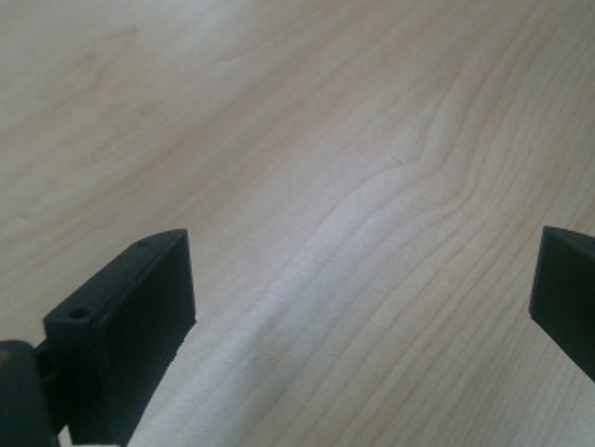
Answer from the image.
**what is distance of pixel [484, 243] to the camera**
around 169 mm

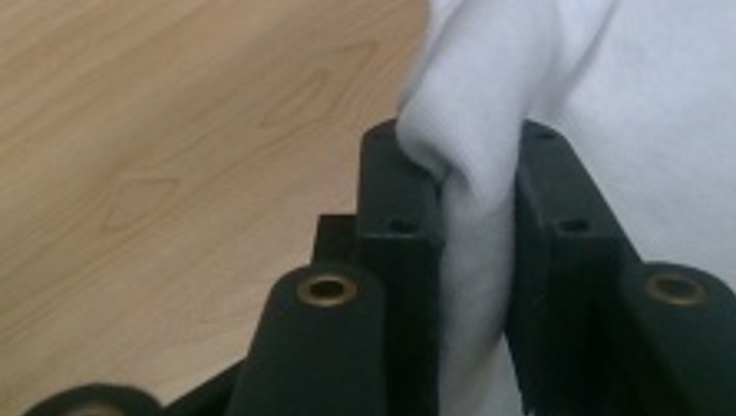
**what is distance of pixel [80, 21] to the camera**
around 298 mm

